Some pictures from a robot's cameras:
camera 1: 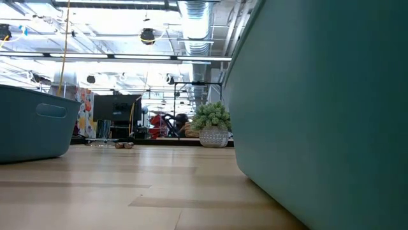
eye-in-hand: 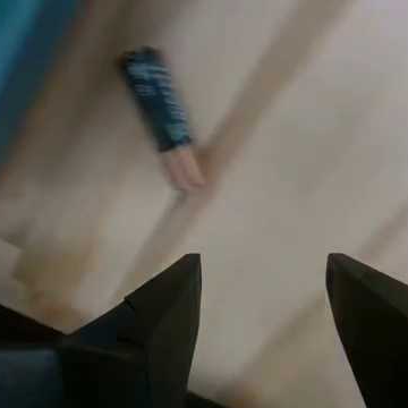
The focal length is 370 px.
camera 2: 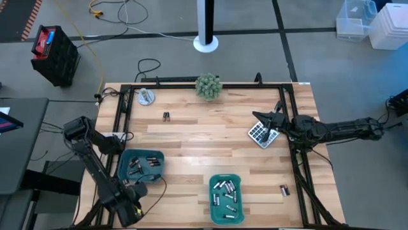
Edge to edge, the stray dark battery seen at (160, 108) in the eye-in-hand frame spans 0.6in.
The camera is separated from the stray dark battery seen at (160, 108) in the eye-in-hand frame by 5.2in.
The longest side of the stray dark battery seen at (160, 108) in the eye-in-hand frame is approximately 2.2in.
